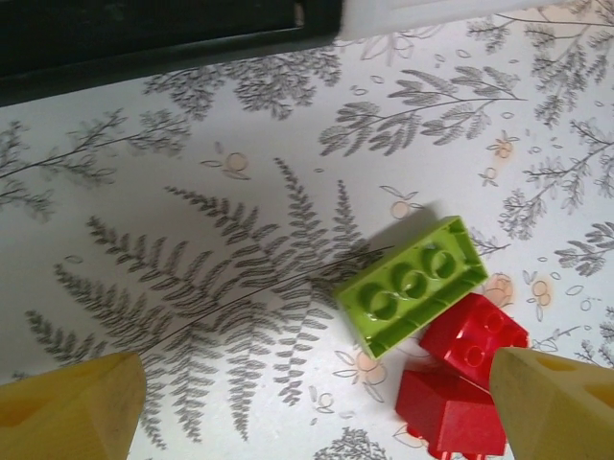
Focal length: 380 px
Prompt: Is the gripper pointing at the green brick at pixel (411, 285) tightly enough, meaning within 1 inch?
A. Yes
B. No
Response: B

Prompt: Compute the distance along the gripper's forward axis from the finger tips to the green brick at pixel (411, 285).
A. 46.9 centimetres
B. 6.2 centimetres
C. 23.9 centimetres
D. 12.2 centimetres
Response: B

